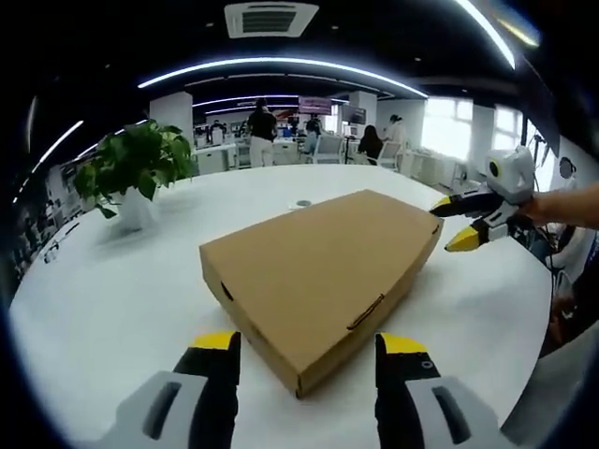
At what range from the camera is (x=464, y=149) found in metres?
2.92

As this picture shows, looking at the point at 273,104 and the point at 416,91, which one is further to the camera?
the point at 273,104

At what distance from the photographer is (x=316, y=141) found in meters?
2.47

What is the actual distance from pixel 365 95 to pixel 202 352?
21.625 feet

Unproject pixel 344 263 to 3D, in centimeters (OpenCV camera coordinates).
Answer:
(2.9, 1.6, 15.7)

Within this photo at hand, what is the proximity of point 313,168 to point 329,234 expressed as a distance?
814 millimetres

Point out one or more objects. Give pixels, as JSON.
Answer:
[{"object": "white table", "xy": [94, 290]}, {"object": "potted plant", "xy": [136, 173]}]

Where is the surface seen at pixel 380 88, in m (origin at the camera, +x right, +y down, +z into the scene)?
(1.986, -4.320, 3.928)

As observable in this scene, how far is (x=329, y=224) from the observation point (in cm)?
21.4

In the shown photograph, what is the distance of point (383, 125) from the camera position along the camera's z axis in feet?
16.03

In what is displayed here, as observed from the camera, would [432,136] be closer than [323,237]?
No

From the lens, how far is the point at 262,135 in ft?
7.67

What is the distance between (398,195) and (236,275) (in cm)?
64.7

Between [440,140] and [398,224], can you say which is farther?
[440,140]

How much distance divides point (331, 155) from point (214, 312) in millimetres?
2847

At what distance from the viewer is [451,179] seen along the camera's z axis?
341.2 centimetres

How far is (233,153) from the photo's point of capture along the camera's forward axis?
2746mm

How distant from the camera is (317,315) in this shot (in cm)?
11.3
